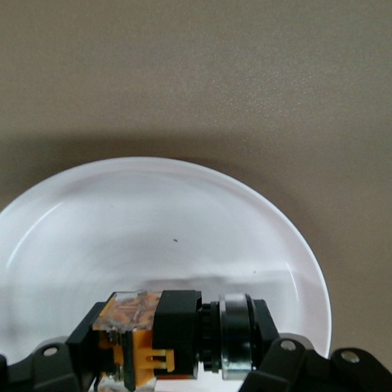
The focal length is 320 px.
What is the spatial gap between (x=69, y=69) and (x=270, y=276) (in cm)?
14.2

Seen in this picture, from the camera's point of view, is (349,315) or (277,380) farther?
(349,315)

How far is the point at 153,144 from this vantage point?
15.5 centimetres

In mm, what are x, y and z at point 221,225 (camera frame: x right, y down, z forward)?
(13, 15, 158)

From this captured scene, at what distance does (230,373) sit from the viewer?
0.124 meters

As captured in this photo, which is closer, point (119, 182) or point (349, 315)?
point (119, 182)

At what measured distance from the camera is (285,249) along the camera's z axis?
0.518 ft

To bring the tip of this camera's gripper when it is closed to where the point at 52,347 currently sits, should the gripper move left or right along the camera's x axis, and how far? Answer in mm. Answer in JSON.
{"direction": "left", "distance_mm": 42}

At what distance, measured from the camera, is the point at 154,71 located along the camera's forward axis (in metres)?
0.148

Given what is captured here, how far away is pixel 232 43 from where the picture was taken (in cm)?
14.6

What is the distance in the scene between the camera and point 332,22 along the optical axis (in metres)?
0.145

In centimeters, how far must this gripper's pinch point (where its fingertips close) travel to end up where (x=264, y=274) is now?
4.8

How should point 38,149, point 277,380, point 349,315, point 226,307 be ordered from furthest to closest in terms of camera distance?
point 349,315
point 38,149
point 226,307
point 277,380

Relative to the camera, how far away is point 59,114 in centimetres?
15.1

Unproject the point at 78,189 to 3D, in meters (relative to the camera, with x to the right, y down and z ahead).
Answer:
(-0.055, -0.003, 0.150)

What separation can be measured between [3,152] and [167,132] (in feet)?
0.263

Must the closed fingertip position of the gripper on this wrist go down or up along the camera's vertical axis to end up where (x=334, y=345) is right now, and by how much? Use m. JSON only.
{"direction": "down", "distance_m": 0.027}

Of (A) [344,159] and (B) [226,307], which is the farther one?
(A) [344,159]

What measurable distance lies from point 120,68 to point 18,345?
15.4cm

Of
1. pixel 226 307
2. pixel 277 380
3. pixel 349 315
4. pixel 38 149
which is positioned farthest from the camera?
pixel 349 315

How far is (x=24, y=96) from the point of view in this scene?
0.488 ft

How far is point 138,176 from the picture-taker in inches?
5.92

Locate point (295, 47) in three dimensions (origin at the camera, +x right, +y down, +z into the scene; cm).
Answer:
(4.6, -6.9, 14.7)

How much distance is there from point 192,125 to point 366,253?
0.116m

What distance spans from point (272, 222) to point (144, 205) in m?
0.063

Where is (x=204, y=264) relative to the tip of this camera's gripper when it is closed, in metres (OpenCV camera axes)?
(0.013, -0.025, 0.000)

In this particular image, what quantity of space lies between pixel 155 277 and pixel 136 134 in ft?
0.242
